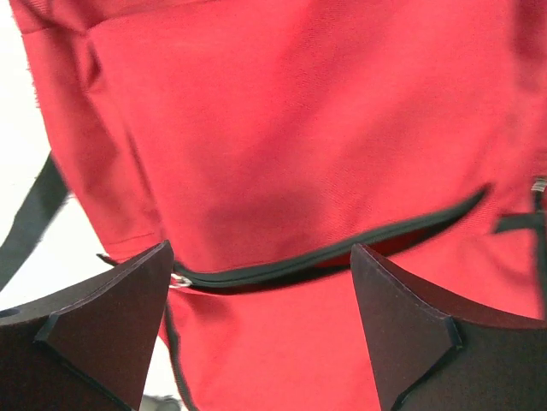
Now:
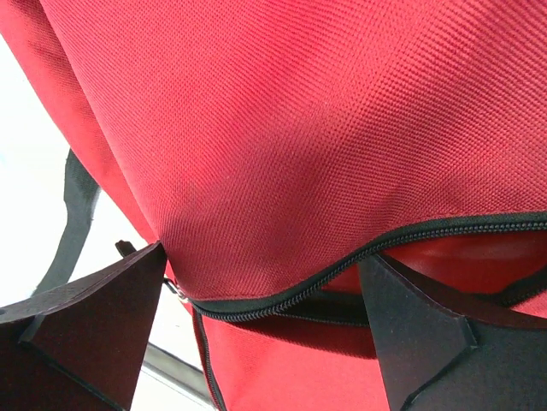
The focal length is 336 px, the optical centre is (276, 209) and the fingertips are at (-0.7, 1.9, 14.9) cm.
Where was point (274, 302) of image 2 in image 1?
[274, 269]
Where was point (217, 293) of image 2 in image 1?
[229, 265]
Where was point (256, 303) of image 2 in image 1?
[262, 269]
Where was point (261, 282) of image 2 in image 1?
[270, 256]
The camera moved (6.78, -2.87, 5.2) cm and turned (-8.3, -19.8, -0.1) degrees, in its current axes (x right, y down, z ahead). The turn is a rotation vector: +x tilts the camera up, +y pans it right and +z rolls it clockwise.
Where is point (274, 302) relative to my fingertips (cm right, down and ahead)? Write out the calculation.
Same point in image 1: (274, 269)
Lens distortion: small
Without the rotation = (274, 269) rotated by (8.3, 19.8, 0.1) degrees = (394, 221)
Disparity in x = 394 - 274 = 120 px
Pixels from centre = 394 - 276 = 118 px
Depth = (focal length * move right - pixels from centre * move ahead) / disparity = (336 * 6.78 - 118 * 5.2) / 120 = (2278.08 - 613.6) / 120 = 1664.48 / 120 = 13.9 cm
Right of the camera = (x - centre x) * depth / focal length = (274 - 276) * 13.9 / 336 = -0.1 cm
Down from the camera = (y - centre y) * depth / focal length = (302 - 209) * 13.9 / 336 = 3.8 cm
Offset = (right, down, depth) - fingertips = (-0.1, 3.8, 13.9) - (-0.7, 1.9, 14.9) = (0.6, 1.9, -1.0) cm
Is that point where the fingertips would close? yes
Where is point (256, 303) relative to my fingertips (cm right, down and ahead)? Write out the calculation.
Same point in image 1: (262, 269)
Lens distortion: small
Without the rotation = (262, 269) rotated by (8.3, 19.8, 0.1) degrees = (381, 221)
Disparity in x = 381 - 256 = 125 px
Pixels from centre = 381 - 276 = 105 px
Depth = (focal length * move right - pixels from centre * move ahead) / disparity = (336 * 6.78 - 105 * 5.2) / 125 = (2278.08 - 546) / 125 = 1732.08 / 125 = 13.9 cm
Right of the camera = (x - centre x) * depth / focal length = (256 - 276) * 13.9 / 336 = -0.8 cm
Down from the camera = (y - centre y) * depth / focal length = (303 - 209) * 13.9 / 336 = 3.9 cm
Offset = (right, down, depth) - fingertips = (-0.8, 3.9, 13.9) - (-0.7, 1.9, 14.9) = (-0.1, 2.0, -1.0) cm
Is that point where the fingertips would close? yes
